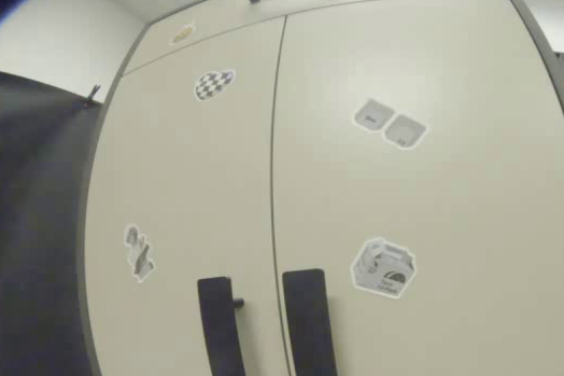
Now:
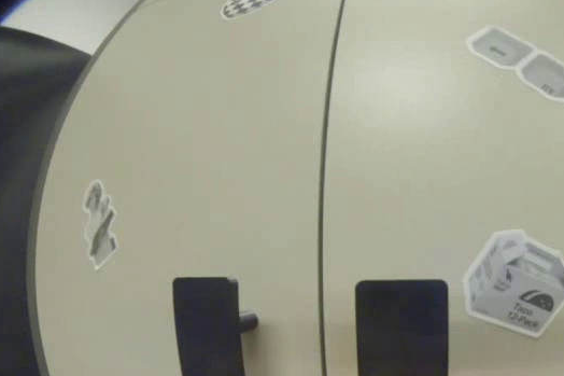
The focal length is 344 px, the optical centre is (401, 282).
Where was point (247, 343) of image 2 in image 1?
[238, 316]
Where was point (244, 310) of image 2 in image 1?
[235, 295]
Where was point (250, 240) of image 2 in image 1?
[235, 256]
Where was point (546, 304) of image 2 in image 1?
[400, 279]
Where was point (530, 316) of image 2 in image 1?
[391, 286]
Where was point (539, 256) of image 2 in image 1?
[394, 252]
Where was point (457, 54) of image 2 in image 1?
[344, 125]
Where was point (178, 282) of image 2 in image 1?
[199, 282]
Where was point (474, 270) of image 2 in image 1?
[356, 262]
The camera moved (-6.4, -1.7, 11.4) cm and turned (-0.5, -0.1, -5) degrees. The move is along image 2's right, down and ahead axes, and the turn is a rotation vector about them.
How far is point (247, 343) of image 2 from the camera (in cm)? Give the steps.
Same point in image 1: (238, 316)
Lens distortion: too large to triangulate
Depth by eye ≈ 15.5 cm
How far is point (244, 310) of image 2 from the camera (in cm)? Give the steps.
Same point in image 1: (235, 295)
Lens distortion: too large to triangulate
Depth by eye ≈ 15.3 cm
